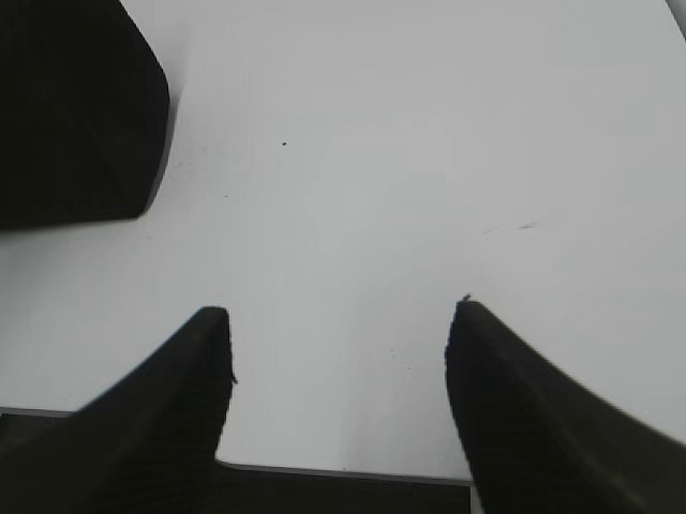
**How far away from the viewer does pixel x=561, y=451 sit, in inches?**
2.6

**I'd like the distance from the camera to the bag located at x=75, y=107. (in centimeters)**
34.9

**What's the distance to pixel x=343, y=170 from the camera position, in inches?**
16.7

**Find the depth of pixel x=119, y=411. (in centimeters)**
7.7

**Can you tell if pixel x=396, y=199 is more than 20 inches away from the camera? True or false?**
False.

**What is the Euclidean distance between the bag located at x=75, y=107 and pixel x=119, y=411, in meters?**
0.327

